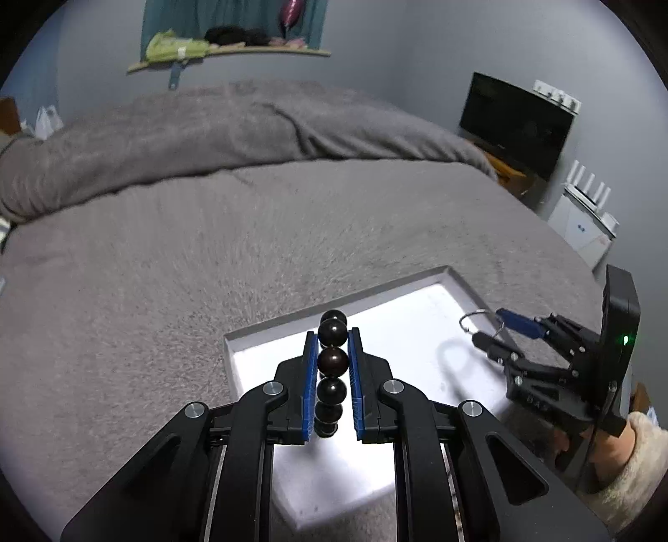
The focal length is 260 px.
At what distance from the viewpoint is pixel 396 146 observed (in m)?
0.649

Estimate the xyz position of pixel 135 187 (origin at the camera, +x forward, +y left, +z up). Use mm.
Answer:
(421, 443, 195)

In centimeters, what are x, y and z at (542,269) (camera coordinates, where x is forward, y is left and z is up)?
(41.0, -43.6, 1.2)

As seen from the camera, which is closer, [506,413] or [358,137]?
[506,413]

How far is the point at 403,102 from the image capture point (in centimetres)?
195.4

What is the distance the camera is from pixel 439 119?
1697mm

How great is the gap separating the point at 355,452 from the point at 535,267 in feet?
1.595

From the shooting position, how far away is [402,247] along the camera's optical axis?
1.300 feet

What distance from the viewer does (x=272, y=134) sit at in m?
0.526

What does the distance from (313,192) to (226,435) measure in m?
0.466

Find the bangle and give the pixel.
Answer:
(476, 320)

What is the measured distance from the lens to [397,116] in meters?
0.687

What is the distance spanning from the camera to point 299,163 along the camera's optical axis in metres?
0.565

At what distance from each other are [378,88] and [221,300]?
8.260 ft

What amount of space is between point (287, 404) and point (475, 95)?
6.046 ft

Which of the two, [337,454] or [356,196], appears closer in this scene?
[337,454]

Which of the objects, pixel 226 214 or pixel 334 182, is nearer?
pixel 226 214

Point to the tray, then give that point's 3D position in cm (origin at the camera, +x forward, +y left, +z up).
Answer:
(266, 329), at (24.7, 6.7, -5.4)

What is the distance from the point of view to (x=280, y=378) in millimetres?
85
